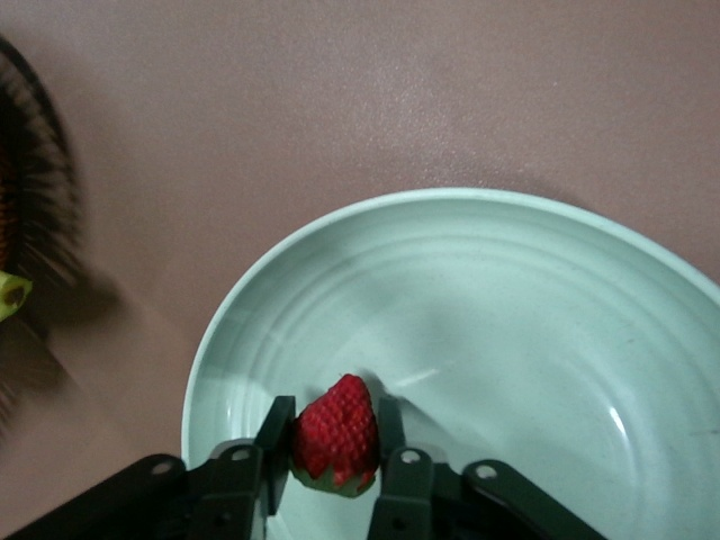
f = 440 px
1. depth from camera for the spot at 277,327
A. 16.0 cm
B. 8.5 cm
A
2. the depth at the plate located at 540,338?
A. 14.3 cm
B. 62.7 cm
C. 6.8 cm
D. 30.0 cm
A
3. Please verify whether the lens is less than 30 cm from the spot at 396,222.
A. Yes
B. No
A
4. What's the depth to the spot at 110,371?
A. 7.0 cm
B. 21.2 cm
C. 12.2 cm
B
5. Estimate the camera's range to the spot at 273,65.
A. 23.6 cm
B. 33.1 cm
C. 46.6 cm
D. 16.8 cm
D
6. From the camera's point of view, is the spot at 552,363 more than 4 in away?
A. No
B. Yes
B
